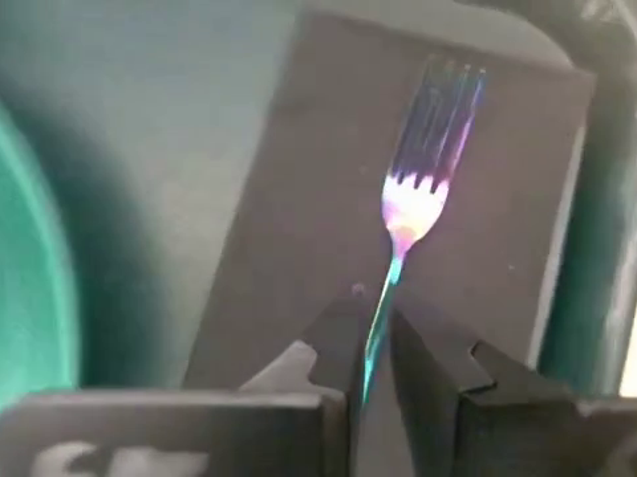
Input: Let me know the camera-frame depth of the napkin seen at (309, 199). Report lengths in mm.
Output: Roughly 171 millimeters.
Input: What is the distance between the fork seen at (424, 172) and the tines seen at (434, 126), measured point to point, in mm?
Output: Around 20 millimeters.
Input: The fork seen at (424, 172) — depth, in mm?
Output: About 171 millimeters.
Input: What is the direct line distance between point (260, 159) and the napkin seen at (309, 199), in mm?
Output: roughly 26 millimeters
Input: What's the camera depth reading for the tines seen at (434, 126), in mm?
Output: The tines seen at (434, 126) sit about 173 millimeters away.
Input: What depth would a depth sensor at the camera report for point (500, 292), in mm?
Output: The depth is 164 millimeters.
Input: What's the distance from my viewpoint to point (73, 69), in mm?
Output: Estimated at 182 millimeters.
